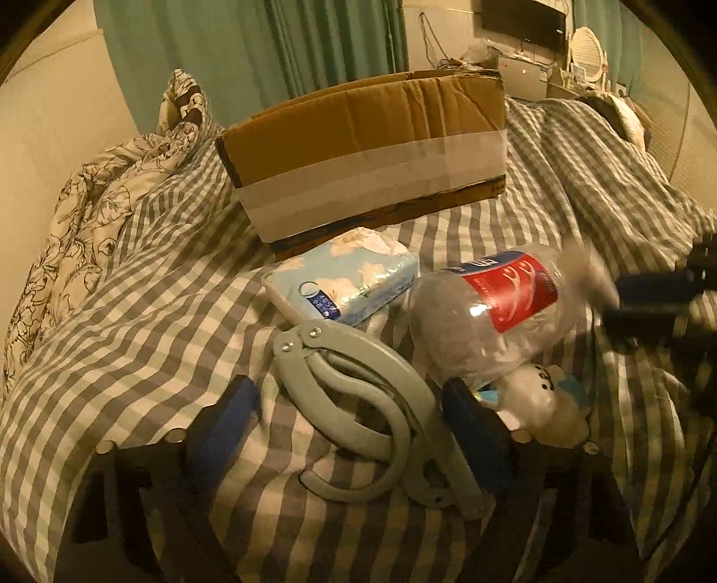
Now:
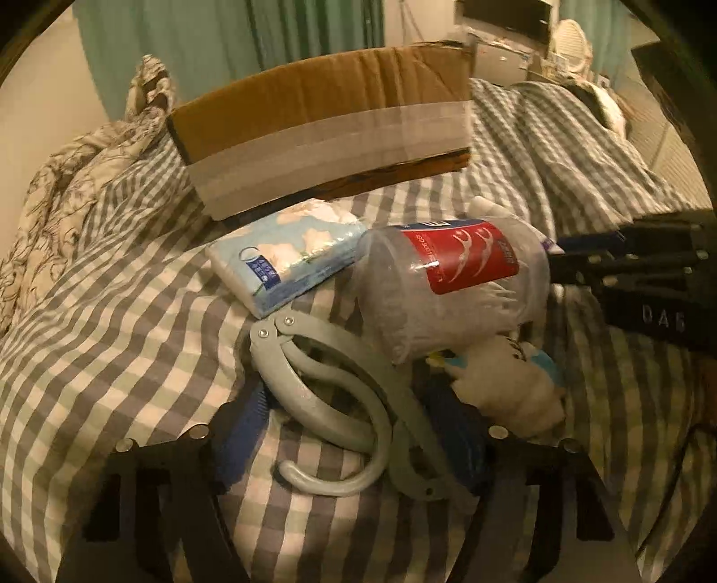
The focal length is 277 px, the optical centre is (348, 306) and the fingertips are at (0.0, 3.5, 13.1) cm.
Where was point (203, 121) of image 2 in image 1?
[255, 145]
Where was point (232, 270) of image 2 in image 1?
[292, 305]
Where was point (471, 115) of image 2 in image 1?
[506, 142]
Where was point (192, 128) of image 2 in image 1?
[244, 151]
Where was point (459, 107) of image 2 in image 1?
[497, 136]
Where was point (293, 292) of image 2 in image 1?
[351, 323]
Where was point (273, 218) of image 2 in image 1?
[326, 248]
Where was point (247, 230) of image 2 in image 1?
[303, 261]
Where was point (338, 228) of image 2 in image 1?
[390, 259]
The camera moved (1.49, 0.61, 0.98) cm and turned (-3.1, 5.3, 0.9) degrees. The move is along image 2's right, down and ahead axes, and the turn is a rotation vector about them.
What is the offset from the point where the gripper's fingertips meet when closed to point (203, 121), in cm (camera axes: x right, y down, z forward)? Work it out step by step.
Match in image 1: (255, 145)
Lens distortion: too large to triangulate
Depth by eye: about 12.2 cm
Right of the camera: about -8.7 cm
Down from the camera: about -11.2 cm
Offset = (right, down, depth) - fingertips = (-8.7, -11.2, 12.2) - (0.0, 3.5, 13.1) = (-8.7, -14.7, -0.9) cm
Between the fingers? no
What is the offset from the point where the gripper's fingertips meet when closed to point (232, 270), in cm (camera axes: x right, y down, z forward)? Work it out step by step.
Match in image 1: (292, 305)
Lens distortion: too large to triangulate
Depth by eye: about 11.3 cm
Right of the camera: about -5.1 cm
Down from the camera: about -1.6 cm
Offset = (right, down, depth) - fingertips = (-5.1, -1.6, 11.3) - (0.0, 3.5, 13.1) = (-5.1, -5.1, -1.8) cm
Between the fingers? no
